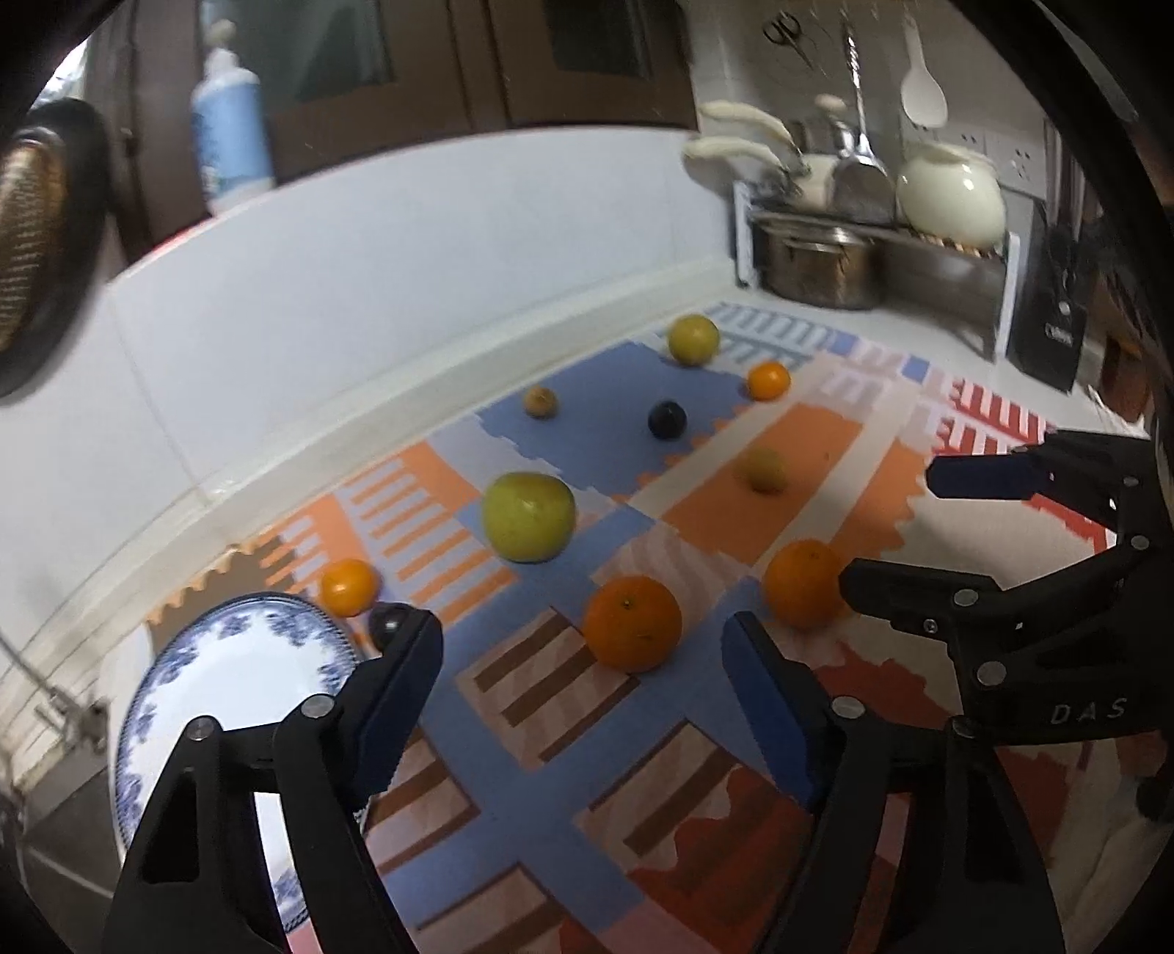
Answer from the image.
Input: To hold on to the part of the plate @ 254,654 with a single half-width crop, which side should I cut away, right or left?
Output: Right.
Input: Suppose the left side of the image were blacked out. Would the part of the plate @ 254,654 be hidden?
Output: Yes.
